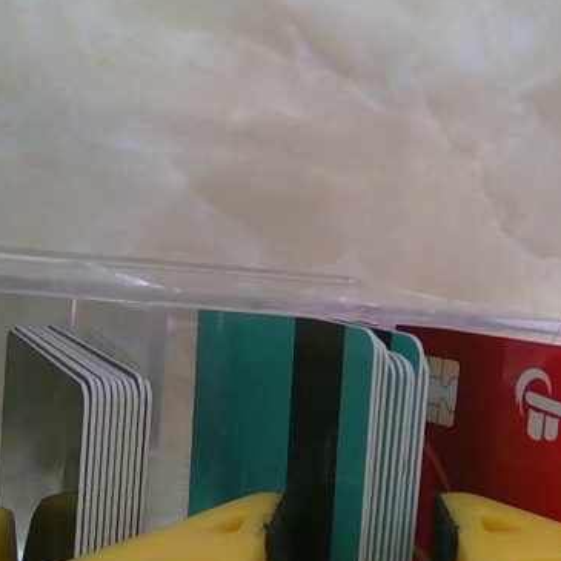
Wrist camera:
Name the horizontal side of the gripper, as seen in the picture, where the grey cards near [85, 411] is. left
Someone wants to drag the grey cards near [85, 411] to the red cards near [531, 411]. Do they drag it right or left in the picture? right
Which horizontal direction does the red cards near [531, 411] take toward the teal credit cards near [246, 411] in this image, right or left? left
